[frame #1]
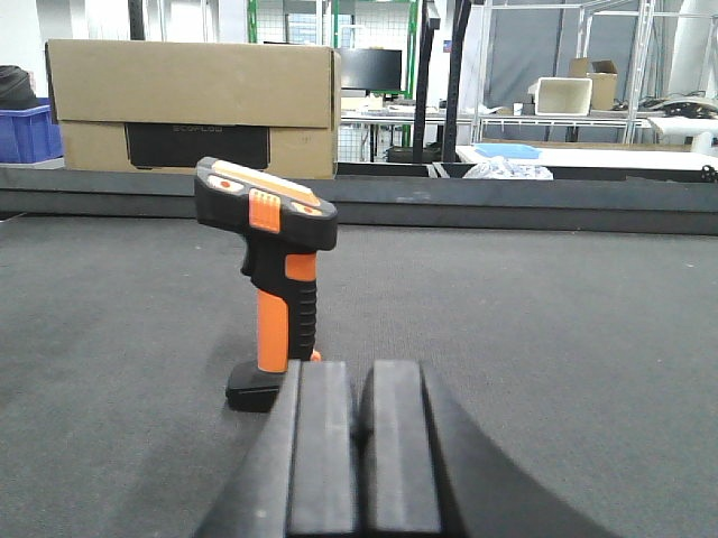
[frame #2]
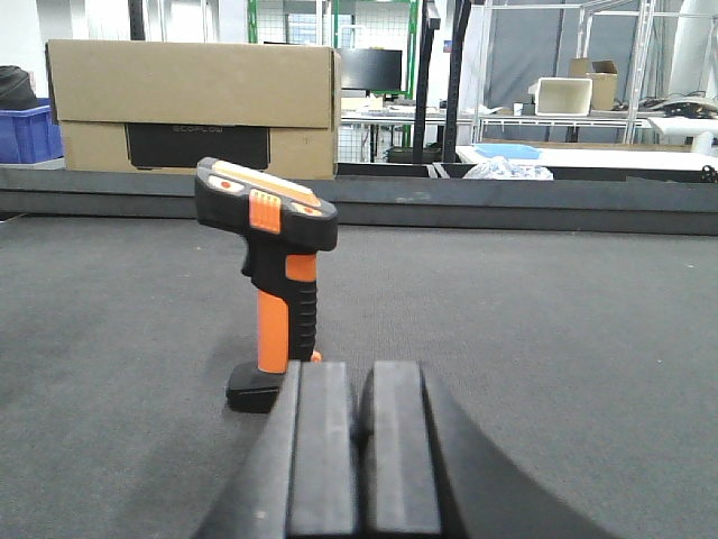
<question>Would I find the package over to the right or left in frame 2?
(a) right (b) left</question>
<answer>b</answer>
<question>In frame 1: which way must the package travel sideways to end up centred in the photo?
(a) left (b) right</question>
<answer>b</answer>
